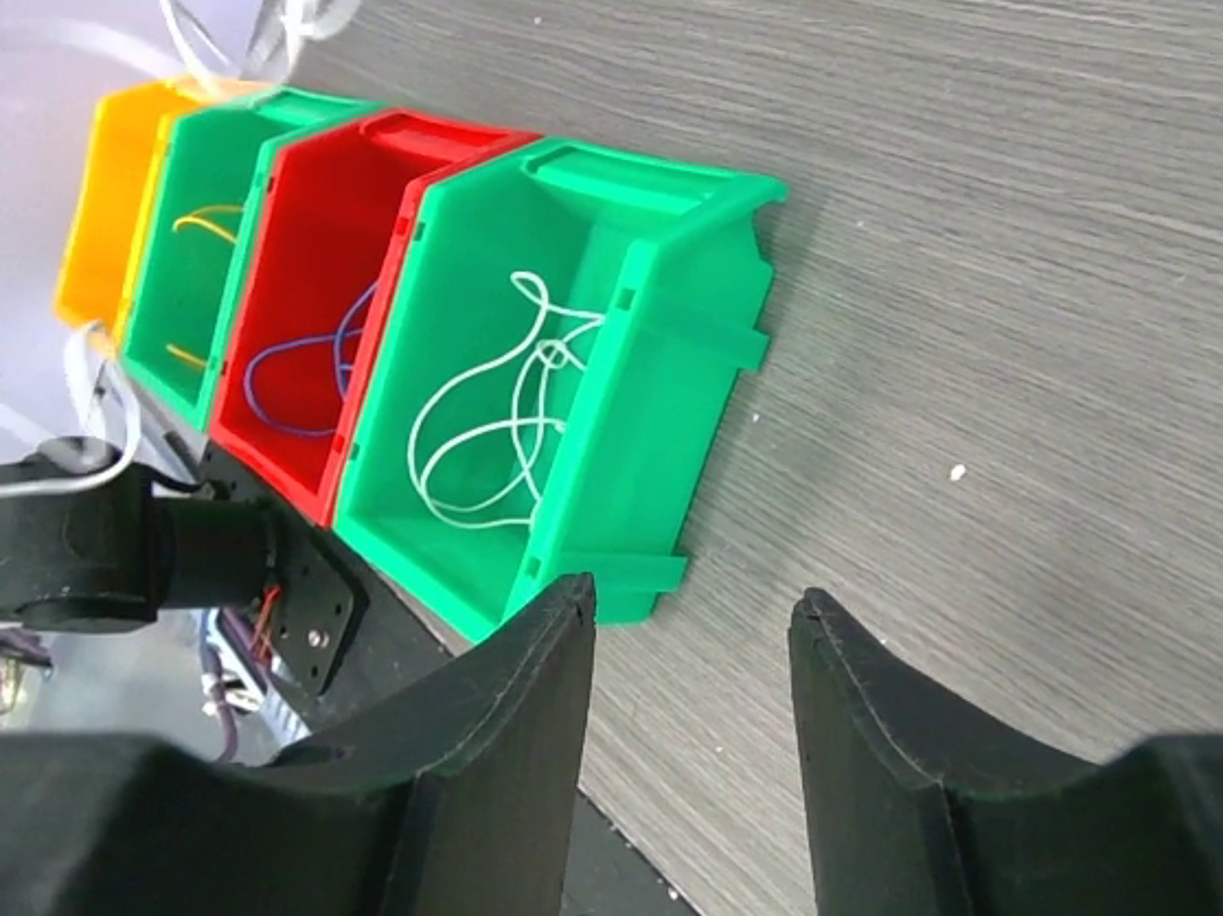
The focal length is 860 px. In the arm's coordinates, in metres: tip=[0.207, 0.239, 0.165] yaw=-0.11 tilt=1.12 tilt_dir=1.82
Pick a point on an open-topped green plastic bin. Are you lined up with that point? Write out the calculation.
Open-topped green plastic bin: pixel (522, 281)
Spot straight below the gripper: (974, 608)
Gap right in the picture: about -0.171 m
Gap up in the picture: about 0.132 m
Picture right, in the arm's axes = (cos(yaw), sin(yaw)) = (cos(-0.11), sin(-0.11)) = (0.994, -0.110)
Picture up, in the arm's axes = (-sin(yaw), cos(yaw)) = (0.110, 0.994)
Move = gap right * picture right + gap up * picture up = -0.171 * (0.994, -0.110) + 0.132 * (0.110, 0.994) = (-0.155, 0.150) m
Goal = tip + move = (0.207, 0.239) + (-0.155, 0.150) = (0.052, 0.389) m
Distance to move = sqrt((-0.155)^2 + 0.150^2) = 0.216 m
Lined up (within 0.02 m)? 0.216 >= 0.02, so no
